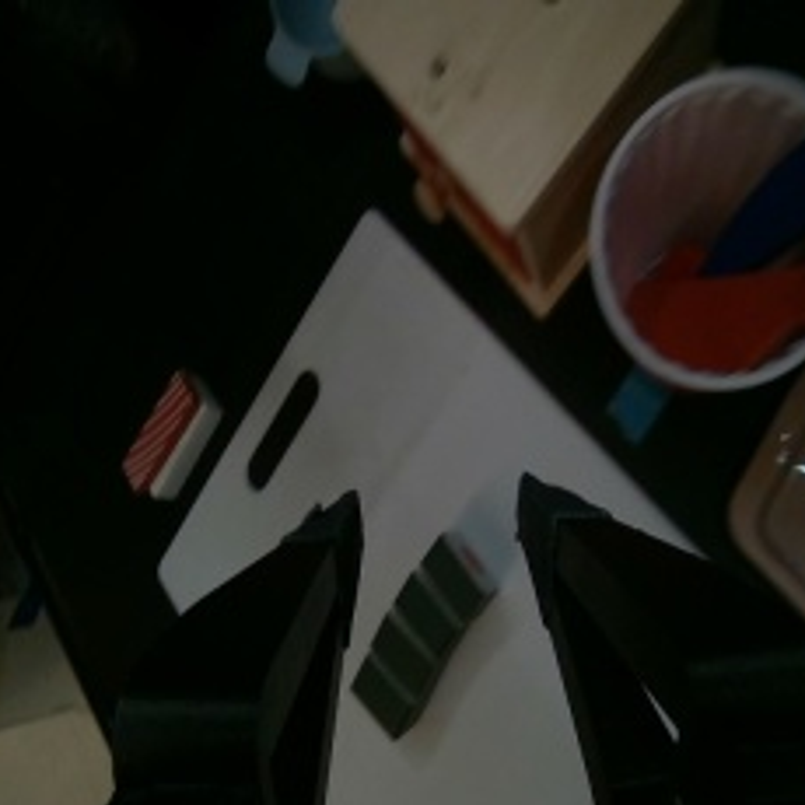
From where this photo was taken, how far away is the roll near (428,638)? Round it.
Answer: Around 12 inches.
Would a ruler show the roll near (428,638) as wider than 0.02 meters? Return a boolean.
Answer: True
